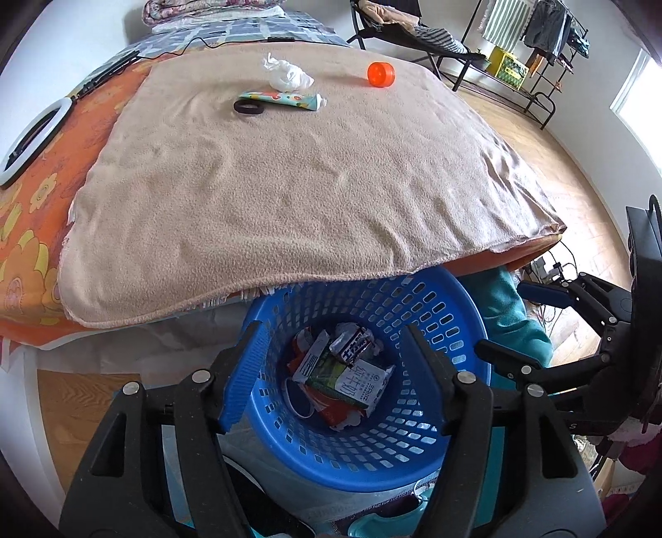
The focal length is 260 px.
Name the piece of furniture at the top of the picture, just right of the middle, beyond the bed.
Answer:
A black chair
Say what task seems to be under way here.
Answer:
Putting small items into a basket
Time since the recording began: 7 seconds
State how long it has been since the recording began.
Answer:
It has been 7 seconds since the recording began.
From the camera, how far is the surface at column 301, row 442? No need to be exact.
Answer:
Approx. 21 cm
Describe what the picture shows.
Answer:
Black gripper arms reach toward a blue plastic basket holding packets and wrappers, beside a bed covered with a tan blanket that has a tube, a crumpled white item and an orange cap on it.
